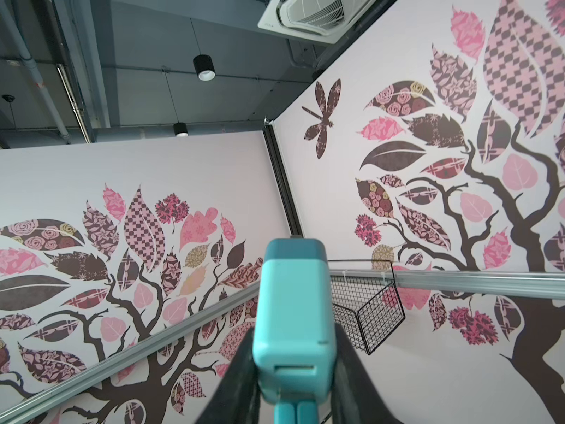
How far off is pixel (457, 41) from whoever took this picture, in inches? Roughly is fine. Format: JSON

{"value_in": 15}

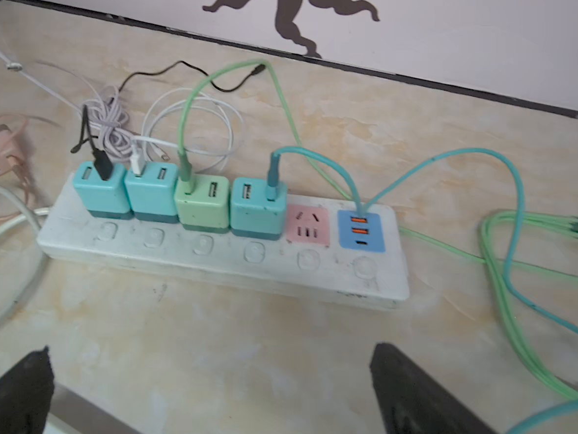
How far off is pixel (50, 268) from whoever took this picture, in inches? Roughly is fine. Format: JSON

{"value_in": 10}

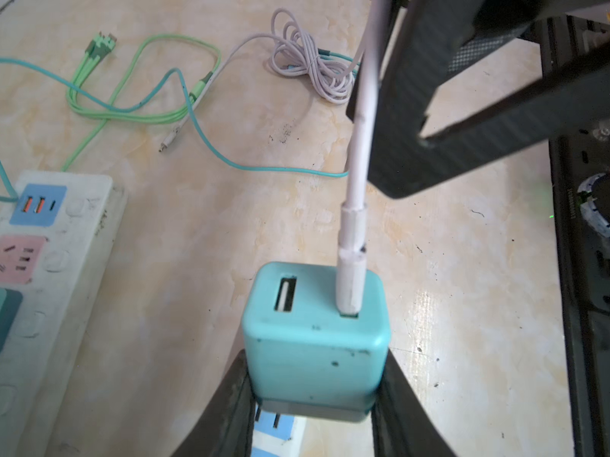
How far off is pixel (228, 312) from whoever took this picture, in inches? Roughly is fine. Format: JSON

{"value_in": 9}

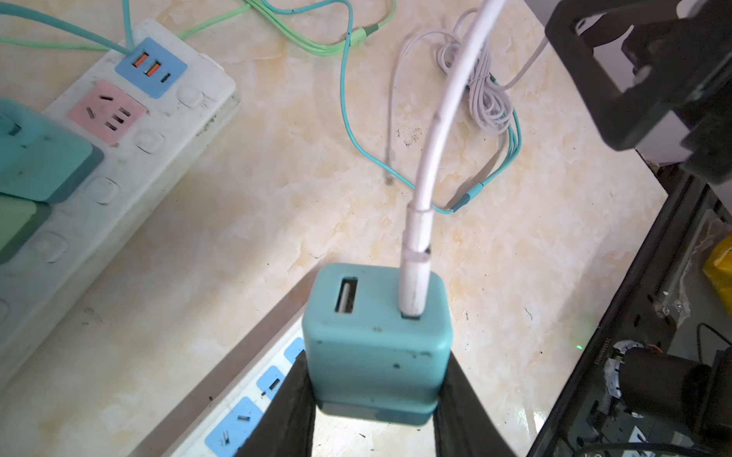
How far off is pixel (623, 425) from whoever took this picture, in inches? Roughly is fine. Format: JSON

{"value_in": 11}

